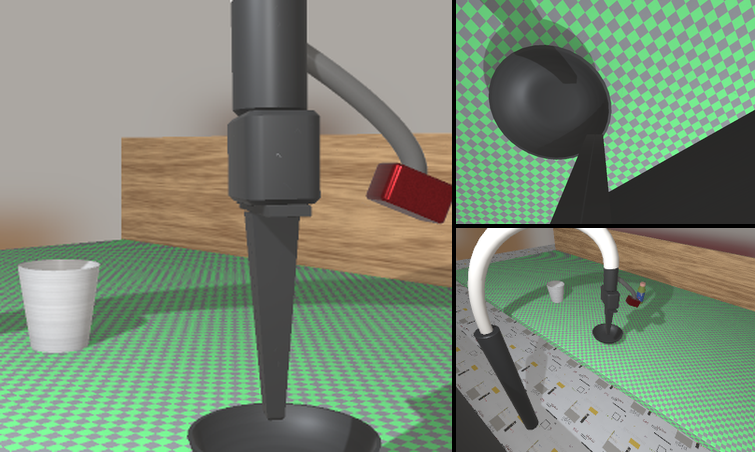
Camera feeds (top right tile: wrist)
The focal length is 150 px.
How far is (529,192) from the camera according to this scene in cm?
24.3

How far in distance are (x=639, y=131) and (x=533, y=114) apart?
14.0 cm

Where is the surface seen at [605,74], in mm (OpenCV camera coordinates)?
(-1, -44, 179)

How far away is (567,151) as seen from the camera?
0.188 meters

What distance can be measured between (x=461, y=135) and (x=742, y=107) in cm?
37.8

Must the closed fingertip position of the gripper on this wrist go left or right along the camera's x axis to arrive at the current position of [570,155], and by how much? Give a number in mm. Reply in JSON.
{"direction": "left", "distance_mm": 33}

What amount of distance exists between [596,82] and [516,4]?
11.2 centimetres

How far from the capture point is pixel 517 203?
252 millimetres

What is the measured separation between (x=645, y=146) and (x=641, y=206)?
48.1 cm

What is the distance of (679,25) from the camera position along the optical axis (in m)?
0.162

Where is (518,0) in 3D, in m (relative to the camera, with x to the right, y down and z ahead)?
(-0.088, -0.113, 0.151)

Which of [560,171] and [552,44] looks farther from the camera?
[560,171]

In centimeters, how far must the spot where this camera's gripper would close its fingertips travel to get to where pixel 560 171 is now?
12.8

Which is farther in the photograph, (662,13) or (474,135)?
(474,135)

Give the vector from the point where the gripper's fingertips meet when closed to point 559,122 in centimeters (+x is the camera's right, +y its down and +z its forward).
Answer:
(-5.1, -1.1, 5.7)

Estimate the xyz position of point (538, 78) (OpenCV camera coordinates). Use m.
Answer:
(-0.078, -0.039, 0.174)

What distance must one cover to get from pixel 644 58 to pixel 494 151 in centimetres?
23.9

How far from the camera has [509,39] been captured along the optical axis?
0.164 m

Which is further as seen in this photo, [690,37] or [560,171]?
[560,171]

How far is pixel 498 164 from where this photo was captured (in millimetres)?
223

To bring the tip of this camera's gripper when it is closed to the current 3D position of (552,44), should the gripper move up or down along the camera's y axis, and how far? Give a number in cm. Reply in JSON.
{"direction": "up", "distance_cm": 10.0}

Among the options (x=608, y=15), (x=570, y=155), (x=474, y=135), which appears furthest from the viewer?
(x=474, y=135)

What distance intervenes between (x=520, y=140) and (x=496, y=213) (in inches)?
7.28

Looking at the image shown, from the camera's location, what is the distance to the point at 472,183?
0.235 m

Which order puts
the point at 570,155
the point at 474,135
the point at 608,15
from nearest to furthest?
1. the point at 608,15
2. the point at 570,155
3. the point at 474,135

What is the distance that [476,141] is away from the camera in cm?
20.8

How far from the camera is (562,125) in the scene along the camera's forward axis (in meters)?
0.197
